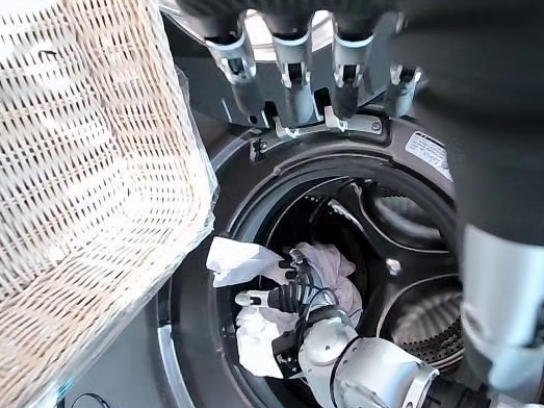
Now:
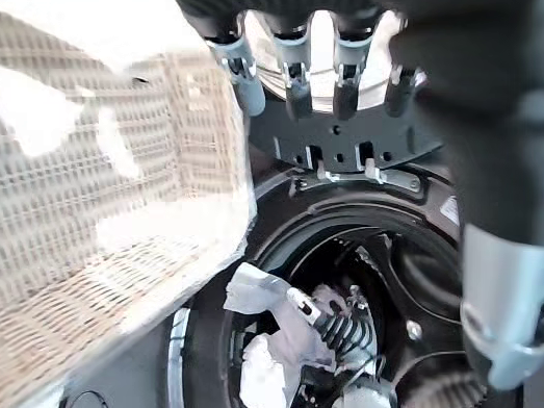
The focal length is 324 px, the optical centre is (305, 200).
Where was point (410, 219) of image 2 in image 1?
[377, 162]
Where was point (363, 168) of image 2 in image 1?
[322, 117]
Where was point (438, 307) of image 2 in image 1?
[414, 241]
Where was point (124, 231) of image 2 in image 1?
[73, 229]
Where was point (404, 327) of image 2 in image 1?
[384, 266]
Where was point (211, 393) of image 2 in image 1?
[210, 368]
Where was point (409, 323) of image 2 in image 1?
[388, 261]
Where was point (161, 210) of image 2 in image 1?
[111, 199]
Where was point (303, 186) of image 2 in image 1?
[263, 148]
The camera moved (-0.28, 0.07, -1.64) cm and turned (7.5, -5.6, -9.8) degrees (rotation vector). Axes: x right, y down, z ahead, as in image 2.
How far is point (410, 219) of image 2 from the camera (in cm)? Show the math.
Same point in image 1: (377, 162)
Lens distortion: small
Corrected for the turn = (377, 162) rotated by (-7.5, 5.6, 9.8) degrees = (413, 220)
Parallax in x = 413 - 410 = 3 px, too small to triangulate
Depth ~ 38.4 cm
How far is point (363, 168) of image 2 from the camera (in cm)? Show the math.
Same point in image 1: (322, 117)
Lens distortion: small
Corrected for the turn = (322, 117) rotated by (-7.5, 5.6, 9.8) degrees = (363, 167)
Parallax in y = 167 - 168 = -1 px, too small to triangulate
Depth ~ 38.5 cm
